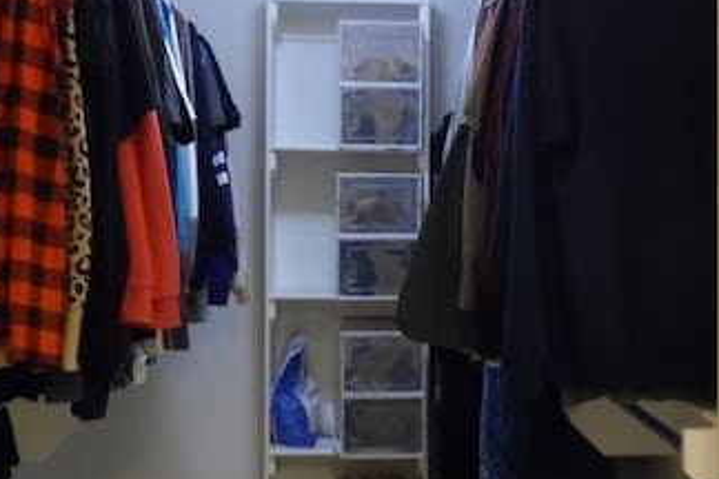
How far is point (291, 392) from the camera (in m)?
2.734
